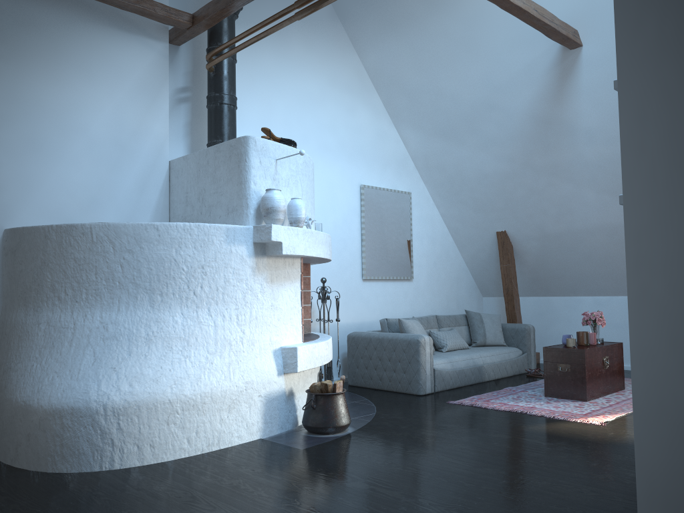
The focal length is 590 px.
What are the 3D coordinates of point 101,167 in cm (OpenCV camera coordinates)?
(-202, -75, 499)

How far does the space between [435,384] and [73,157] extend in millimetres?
4069

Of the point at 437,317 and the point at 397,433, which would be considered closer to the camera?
the point at 397,433

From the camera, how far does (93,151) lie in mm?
4956

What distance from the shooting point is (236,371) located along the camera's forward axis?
4284 millimetres

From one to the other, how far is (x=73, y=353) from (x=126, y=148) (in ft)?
6.59

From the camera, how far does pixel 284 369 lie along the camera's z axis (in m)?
4.66

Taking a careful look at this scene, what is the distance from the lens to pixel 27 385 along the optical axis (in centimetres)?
384

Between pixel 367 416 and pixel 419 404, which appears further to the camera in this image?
pixel 419 404

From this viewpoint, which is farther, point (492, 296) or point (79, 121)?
point (492, 296)

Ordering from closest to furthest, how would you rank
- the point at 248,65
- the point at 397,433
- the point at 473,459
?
1. the point at 473,459
2. the point at 397,433
3. the point at 248,65

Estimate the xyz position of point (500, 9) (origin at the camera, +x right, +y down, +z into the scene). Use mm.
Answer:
(1651, -2568, 6164)

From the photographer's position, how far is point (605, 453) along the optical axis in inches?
150

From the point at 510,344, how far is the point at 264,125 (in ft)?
13.7

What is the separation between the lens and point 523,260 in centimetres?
826

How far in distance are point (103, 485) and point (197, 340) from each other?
1.12 metres

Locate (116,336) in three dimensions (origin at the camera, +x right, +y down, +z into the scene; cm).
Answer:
(-152, 54, 399)

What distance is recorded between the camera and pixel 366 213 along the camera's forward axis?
7443 millimetres

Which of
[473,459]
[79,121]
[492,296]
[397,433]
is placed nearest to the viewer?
[473,459]

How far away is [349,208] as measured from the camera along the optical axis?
7.28 metres

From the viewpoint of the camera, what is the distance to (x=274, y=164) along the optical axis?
4.80 m

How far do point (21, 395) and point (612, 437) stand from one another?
4032 mm

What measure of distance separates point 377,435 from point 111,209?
2.89 metres
